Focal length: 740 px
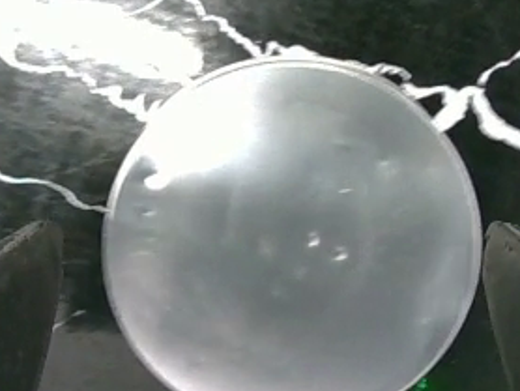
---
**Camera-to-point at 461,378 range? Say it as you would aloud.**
eighteen centimetres

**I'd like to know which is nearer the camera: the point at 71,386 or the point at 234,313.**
the point at 234,313

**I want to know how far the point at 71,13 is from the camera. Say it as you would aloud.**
seventeen centimetres

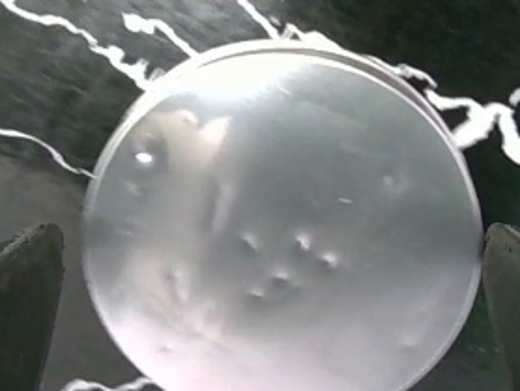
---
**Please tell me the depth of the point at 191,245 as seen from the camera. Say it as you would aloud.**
fourteen centimetres

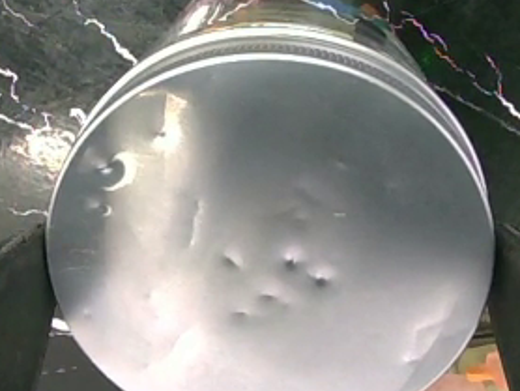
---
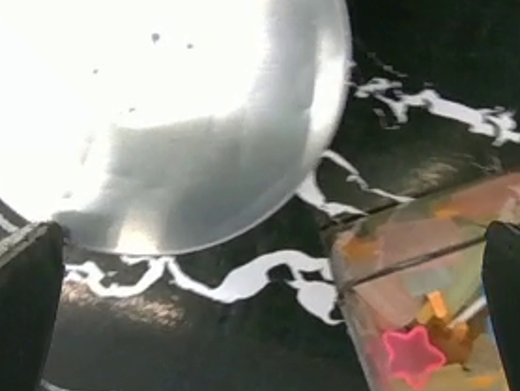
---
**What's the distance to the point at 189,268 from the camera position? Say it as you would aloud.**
twenty-six centimetres

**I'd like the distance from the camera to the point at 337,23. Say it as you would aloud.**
fifteen centimetres

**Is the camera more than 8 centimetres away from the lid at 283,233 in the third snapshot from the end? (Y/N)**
Y

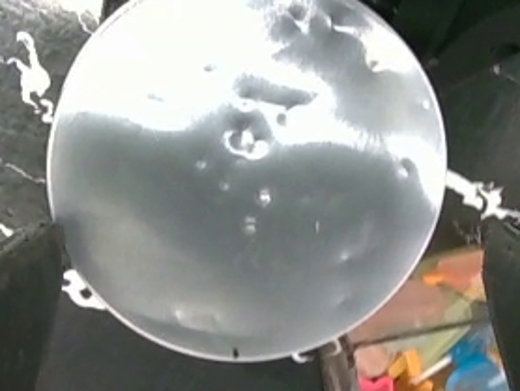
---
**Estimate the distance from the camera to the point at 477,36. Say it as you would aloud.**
seventeen centimetres

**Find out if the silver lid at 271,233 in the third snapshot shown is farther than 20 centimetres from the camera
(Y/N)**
N

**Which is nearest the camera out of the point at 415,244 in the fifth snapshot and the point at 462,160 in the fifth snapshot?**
the point at 415,244 in the fifth snapshot

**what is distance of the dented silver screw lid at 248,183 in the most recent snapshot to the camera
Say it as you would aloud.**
fifteen centimetres

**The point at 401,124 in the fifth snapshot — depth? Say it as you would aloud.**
fifteen centimetres

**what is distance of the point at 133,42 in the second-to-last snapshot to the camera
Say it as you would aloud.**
fifteen centimetres

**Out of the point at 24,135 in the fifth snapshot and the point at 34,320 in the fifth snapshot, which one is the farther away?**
the point at 24,135 in the fifth snapshot

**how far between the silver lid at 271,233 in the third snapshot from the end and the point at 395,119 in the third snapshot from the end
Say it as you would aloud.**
three centimetres

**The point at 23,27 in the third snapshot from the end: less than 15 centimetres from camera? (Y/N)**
N

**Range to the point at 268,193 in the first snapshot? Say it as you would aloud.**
fourteen centimetres

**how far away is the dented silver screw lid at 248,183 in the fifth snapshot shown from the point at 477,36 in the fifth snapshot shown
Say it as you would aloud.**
seven centimetres

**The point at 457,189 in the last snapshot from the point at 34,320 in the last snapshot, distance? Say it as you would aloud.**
eighteen centimetres

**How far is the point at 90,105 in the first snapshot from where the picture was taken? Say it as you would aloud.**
seventeen centimetres

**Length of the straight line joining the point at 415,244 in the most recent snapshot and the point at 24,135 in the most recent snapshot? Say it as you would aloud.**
fourteen centimetres

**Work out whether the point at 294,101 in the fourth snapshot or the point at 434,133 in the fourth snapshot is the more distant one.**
the point at 434,133 in the fourth snapshot

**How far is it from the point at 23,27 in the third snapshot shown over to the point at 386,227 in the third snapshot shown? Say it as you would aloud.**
fifteen centimetres

